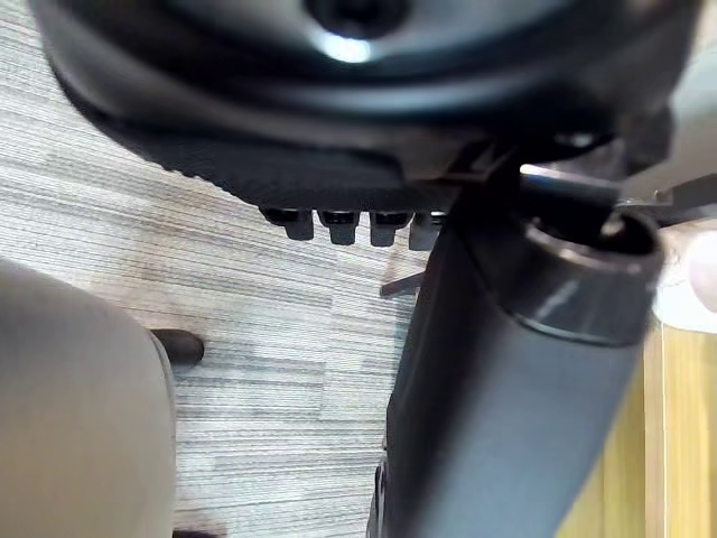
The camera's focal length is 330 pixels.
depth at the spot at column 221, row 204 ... 20.8 in
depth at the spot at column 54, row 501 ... 4.4 in
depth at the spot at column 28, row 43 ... 17.1 in
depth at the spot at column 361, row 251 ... 24.9 in
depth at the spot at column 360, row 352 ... 24.2 in
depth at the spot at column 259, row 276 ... 21.5 in
